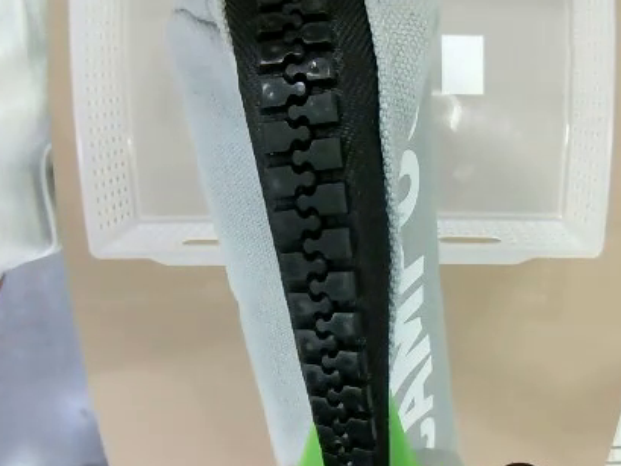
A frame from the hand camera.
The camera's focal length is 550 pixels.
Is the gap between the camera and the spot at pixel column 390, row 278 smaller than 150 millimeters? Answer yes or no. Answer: Yes.
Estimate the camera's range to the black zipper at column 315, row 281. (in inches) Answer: 3.8 inches.
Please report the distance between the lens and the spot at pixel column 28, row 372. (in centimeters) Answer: 171.2 centimeters.
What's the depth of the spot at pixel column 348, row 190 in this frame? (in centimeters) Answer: 9.1 centimeters.
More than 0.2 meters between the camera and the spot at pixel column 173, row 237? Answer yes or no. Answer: Yes.
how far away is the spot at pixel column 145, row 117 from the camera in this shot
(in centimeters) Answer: 49.4 centimeters.
